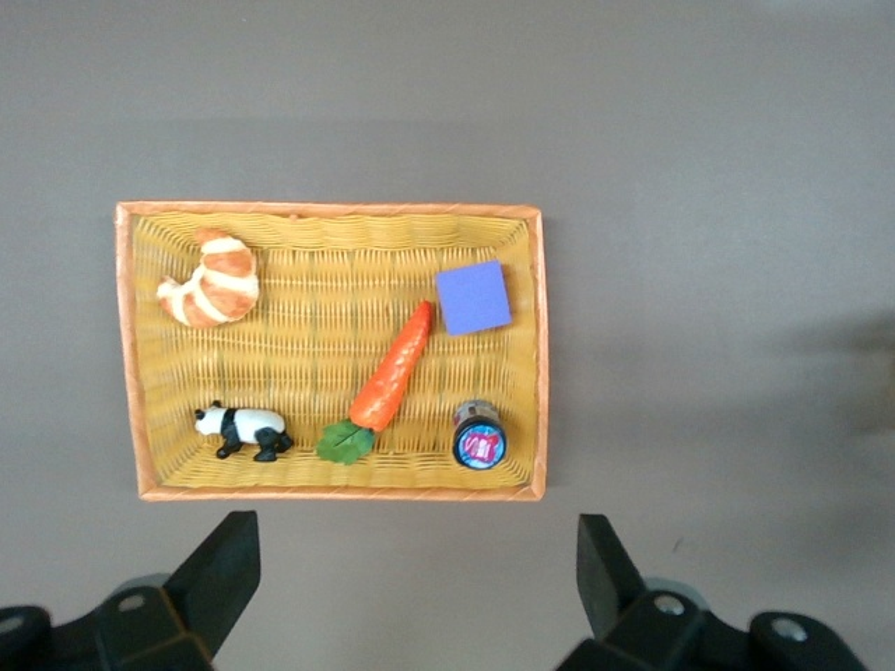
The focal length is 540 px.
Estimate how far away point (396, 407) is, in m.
0.547
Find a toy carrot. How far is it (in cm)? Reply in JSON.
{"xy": [346, 441], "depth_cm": 53.9}
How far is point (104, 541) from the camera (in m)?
0.581
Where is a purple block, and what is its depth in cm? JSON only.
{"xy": [473, 299], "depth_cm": 50.5}
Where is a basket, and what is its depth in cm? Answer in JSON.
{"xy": [346, 271], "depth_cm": 56.3}
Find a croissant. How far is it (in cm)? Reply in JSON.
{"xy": [218, 294], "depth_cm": 51.0}
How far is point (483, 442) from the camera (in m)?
0.494
